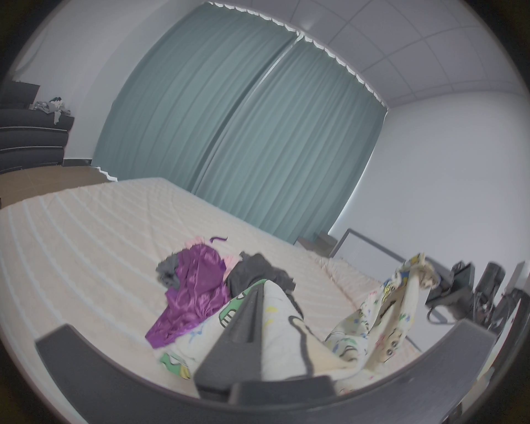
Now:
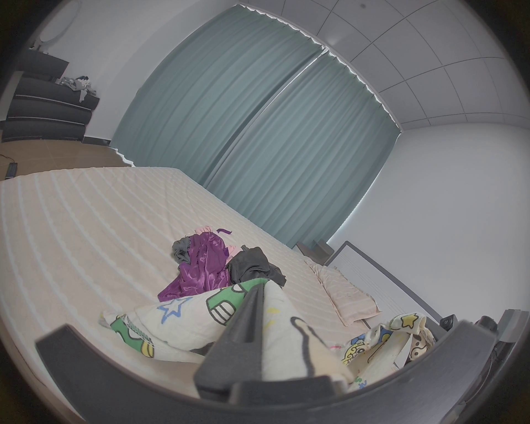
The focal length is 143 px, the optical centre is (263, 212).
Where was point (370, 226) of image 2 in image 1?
[371, 209]
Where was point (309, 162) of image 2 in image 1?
[299, 152]
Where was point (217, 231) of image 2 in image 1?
[210, 240]
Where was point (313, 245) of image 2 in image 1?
[314, 237]
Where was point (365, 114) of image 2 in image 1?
[350, 96]
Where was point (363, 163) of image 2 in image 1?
[355, 146]
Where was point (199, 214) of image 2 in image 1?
[189, 223]
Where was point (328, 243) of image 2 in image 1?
[329, 233]
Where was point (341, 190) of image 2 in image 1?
[335, 177]
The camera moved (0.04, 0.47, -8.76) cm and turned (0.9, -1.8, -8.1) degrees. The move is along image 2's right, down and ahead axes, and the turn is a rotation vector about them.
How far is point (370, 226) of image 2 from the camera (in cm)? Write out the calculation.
In image 1: (371, 209)
Lens distortion: too large to triangulate
Depth ≈ 140.7 cm
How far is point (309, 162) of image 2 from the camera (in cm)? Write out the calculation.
In image 1: (299, 152)
Lens distortion: small
With the camera's turn undone = (299, 152) rotated by (-0.9, 1.8, 8.1) degrees = (312, 160)
Parallax in x = 312 − 309 = 3 px, too small to triangulate
Depth ≈ 158.8 cm
